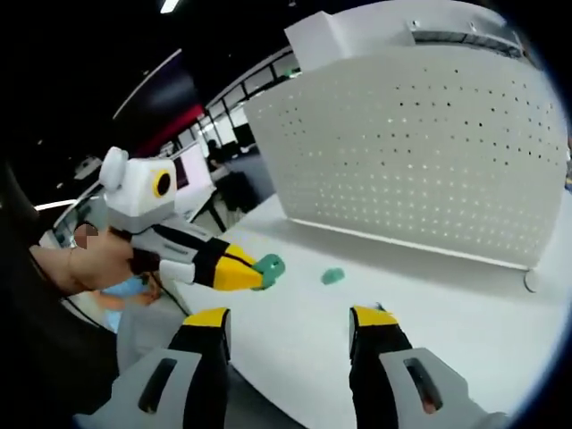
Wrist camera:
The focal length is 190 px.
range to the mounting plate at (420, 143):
22.4 cm
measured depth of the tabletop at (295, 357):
24.1 cm
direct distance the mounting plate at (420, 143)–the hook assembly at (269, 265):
28.0 cm
